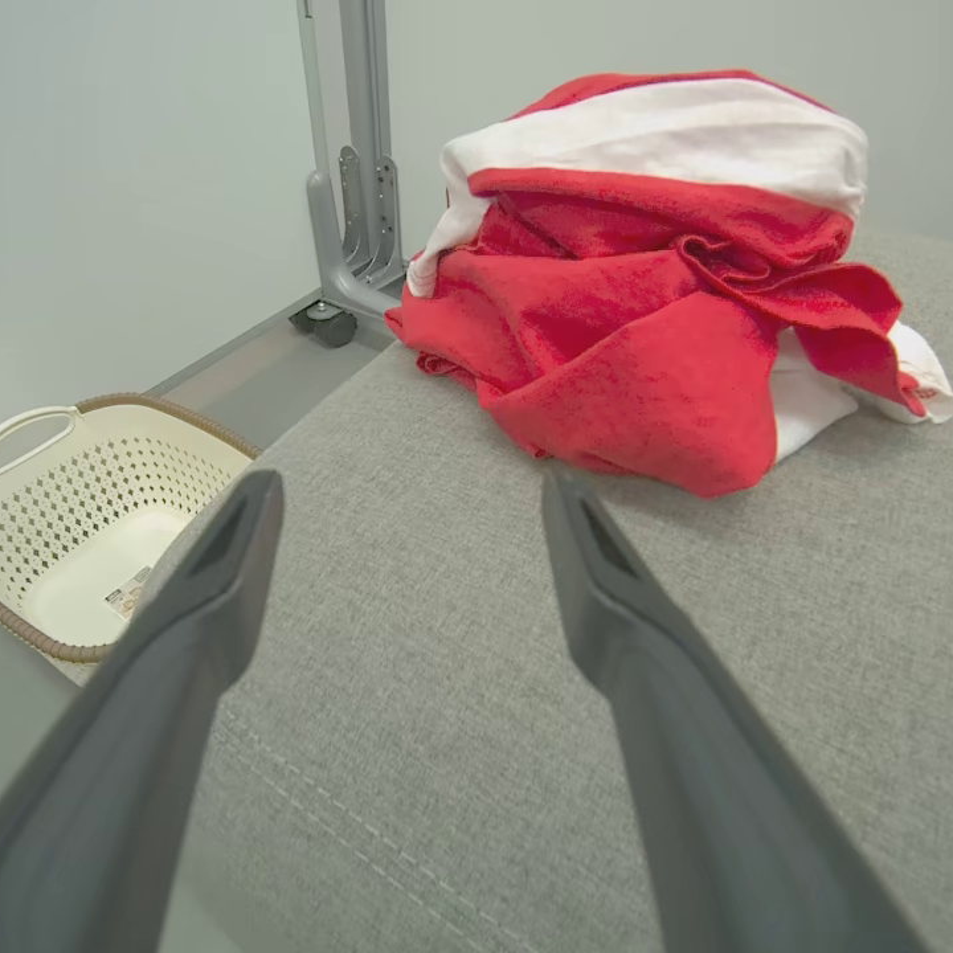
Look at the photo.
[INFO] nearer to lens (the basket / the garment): garment
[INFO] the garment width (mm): 175
